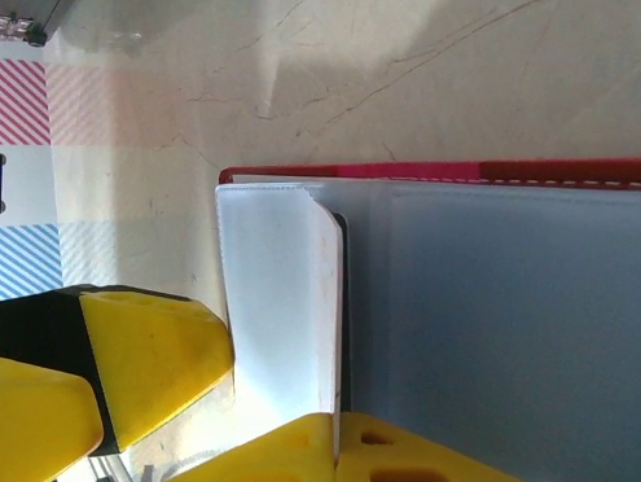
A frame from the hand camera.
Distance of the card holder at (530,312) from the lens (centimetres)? Roughly 7.8cm.
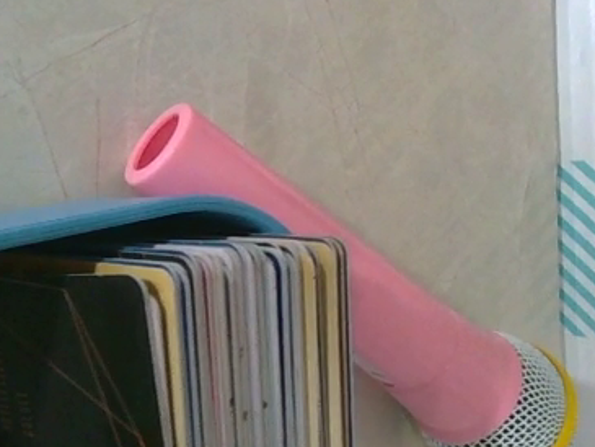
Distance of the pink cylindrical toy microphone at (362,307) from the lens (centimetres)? Roughly 16.6cm.
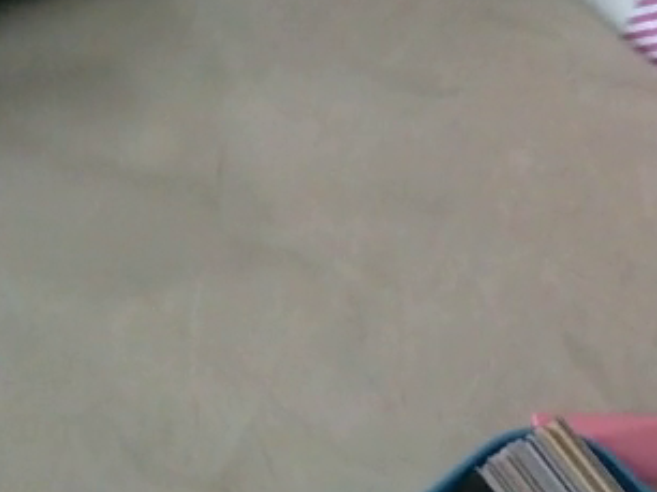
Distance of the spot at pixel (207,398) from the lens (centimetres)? Roughly 34.5cm.
